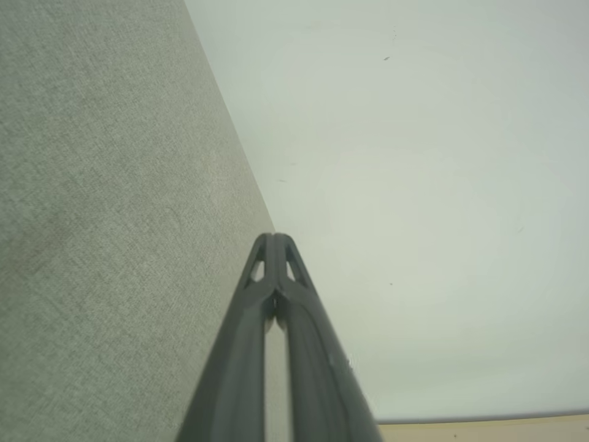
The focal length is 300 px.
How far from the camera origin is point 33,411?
104 millimetres

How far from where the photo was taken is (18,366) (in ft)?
0.336

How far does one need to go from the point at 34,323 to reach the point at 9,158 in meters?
0.072

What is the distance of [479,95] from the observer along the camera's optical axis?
1.885 ft

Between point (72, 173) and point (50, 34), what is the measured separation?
0.251 feet

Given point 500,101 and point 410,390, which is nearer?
point 500,101

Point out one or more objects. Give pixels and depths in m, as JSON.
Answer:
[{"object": "grey table", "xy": [53, 215], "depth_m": 0.128}, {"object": "pale wall", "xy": [453, 184], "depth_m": 0.670}]

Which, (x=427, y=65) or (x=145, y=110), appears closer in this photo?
(x=145, y=110)

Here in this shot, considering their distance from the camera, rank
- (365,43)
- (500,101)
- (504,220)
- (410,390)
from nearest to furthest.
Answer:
1. (365,43)
2. (500,101)
3. (504,220)
4. (410,390)

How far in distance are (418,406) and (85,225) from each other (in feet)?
4.636

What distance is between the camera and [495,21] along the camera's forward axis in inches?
20.20

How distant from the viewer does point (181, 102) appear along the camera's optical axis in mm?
271

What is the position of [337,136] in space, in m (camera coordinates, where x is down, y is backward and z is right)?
(-0.168, -0.614, 0.084)

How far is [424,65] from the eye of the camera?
0.549 meters

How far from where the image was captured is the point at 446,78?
1.839 ft

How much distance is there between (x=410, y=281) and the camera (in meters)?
0.825

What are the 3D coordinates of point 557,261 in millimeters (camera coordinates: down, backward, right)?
(93, -708, 592)

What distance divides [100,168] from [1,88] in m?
0.055
